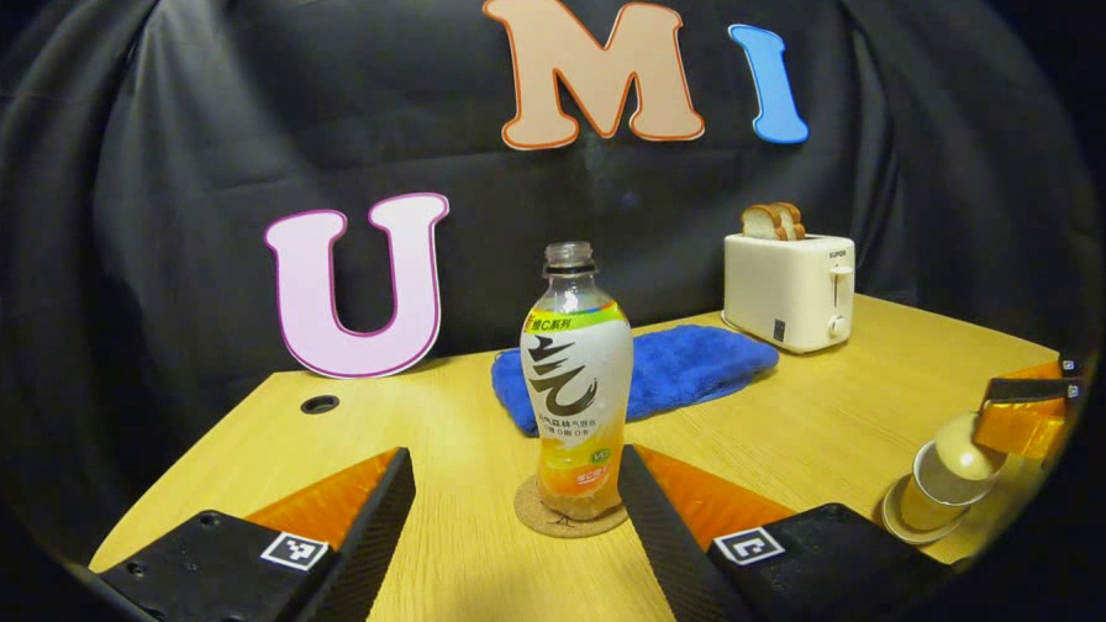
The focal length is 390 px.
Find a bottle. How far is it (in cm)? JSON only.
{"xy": [578, 347], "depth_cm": 17.1}
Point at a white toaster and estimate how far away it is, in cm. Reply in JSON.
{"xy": [786, 275], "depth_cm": 39.8}
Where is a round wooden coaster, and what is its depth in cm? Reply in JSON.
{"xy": [533, 514], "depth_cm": 22.0}
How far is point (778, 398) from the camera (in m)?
0.316
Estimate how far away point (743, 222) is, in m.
0.520
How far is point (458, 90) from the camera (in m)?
0.487
